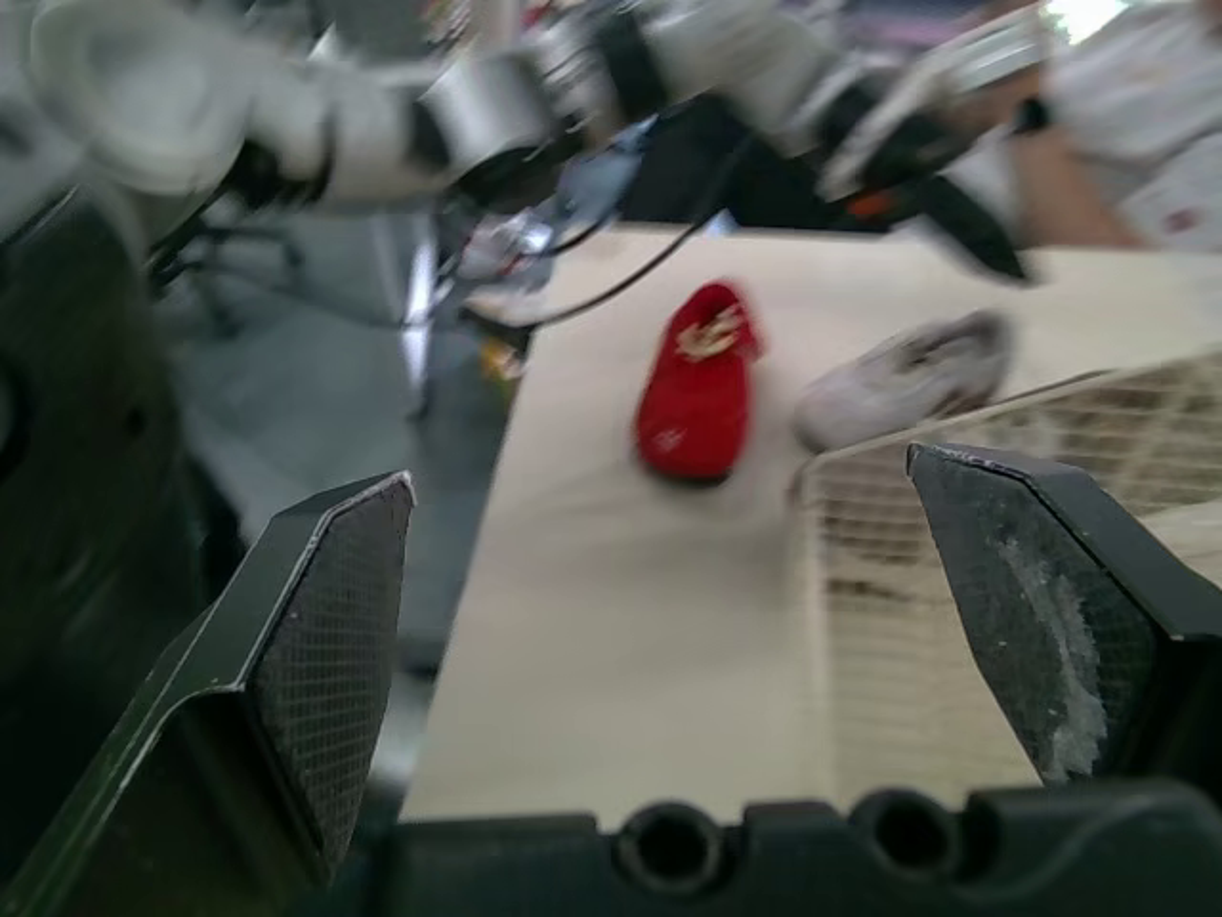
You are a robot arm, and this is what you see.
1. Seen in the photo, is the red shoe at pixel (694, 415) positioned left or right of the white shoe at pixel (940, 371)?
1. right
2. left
2
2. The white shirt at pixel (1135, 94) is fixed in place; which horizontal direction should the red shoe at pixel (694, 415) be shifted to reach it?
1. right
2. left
1
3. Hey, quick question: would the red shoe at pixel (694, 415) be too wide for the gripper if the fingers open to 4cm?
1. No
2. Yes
2
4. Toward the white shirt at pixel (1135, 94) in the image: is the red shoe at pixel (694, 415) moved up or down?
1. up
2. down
1
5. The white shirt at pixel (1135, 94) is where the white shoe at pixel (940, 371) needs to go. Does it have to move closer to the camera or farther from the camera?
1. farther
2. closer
1
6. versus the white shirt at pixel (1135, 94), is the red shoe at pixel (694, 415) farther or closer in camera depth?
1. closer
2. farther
1
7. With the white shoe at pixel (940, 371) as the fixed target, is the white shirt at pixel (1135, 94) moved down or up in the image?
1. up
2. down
2
